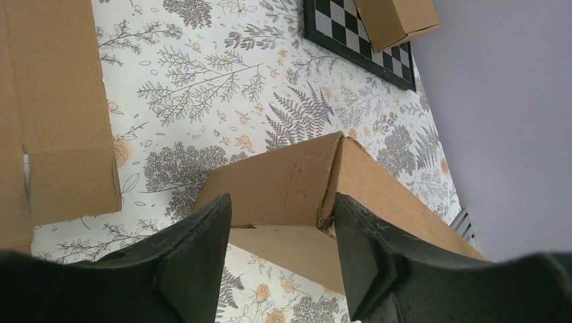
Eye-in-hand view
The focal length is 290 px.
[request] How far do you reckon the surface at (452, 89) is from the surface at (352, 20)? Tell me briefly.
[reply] Roughly 13.3 inches in a straight line.
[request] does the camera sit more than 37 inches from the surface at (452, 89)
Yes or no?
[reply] No
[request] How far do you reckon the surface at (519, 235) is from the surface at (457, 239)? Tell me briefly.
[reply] Best guess: 23.8 inches.
